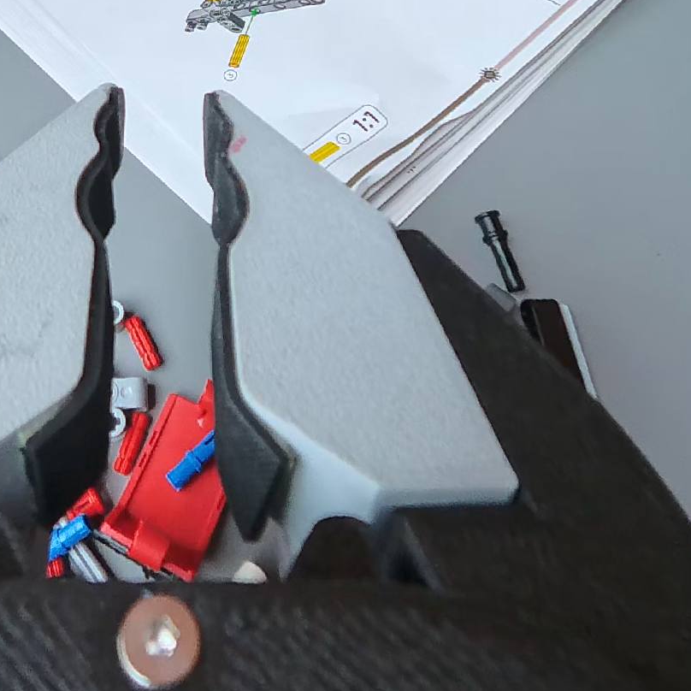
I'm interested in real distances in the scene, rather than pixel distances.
How far do you reckon the point at (73, 484) is from the point at (304, 322)? No need to be exact.
3 centimetres

What distance is the point at (72, 158) from the camera at? No need to be exact.
10 centimetres

How far away does the point at (73, 484) sit from the point where this was shot? No need to be exact.
8 centimetres

depth of the point at (426, 558)
No need to be exact.
7 centimetres

Between the point at (455, 197) and the point at (349, 391), which is nearer the lens?
The point at (349, 391)

what's the real distance the point at (349, 391) to the point at (72, 158)
No need to be exact.
6 centimetres

Of the two, the point at (566, 7) and the point at (304, 322), which is closest to the camera?
The point at (304, 322)

